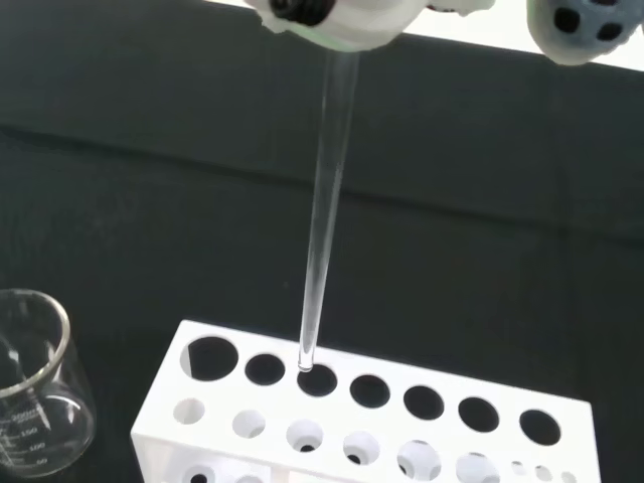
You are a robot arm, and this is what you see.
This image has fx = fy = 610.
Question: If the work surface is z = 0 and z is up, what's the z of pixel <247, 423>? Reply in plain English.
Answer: It's 7.8 centimeters up.

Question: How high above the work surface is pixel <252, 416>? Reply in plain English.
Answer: It's 8.3 centimeters up.

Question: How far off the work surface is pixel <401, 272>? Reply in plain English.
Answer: It's 0.0 centimeters up.

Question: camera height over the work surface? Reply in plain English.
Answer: The camera is at 37.7 centimeters.

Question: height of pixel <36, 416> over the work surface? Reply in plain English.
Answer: Its height is 6.8 centimeters.

